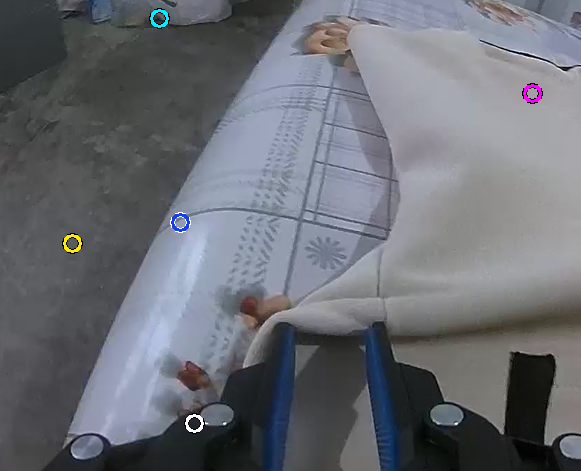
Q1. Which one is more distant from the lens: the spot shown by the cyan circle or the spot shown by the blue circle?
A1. The spot shown by the cyan circle is deeper.

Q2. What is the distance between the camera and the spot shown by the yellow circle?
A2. It's about 72.0 centimetres away.

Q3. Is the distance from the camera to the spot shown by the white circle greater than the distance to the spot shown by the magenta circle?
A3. No

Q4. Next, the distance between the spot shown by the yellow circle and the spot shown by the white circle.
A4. That's roughly 75.5 centimetres.

